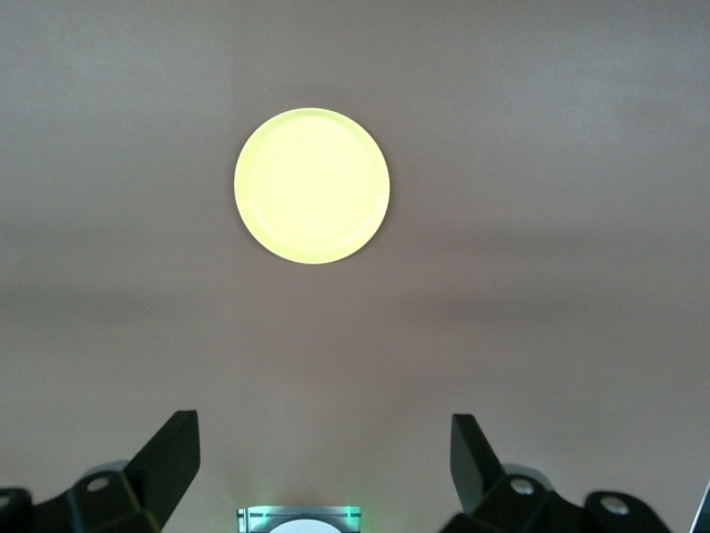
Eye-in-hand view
> Which is closest to the camera between pixel <99, 515> and the yellow plate at pixel <311, 185>?
pixel <99, 515>
> Which is closest to the camera between pixel <434, 320> and pixel <308, 107>?
pixel <308, 107>
> Which is closest to the camera between pixel <352, 49> and pixel <436, 292>?
pixel <352, 49>
> Check: pixel <243, 222> nearer than 200 millimeters to camera?
no
> From this vantage point, how far off is pixel <382, 129> (millimetres)? Just the number.
513
> Tell me how far it is between the yellow plate at pixel <311, 185> and pixel <99, 515>. Give it in millimetres. Just the number.
459
> Tell me how far it is between pixel <382, 129> and pixel <243, 222>. Give it in millimetres. Just the number.
205
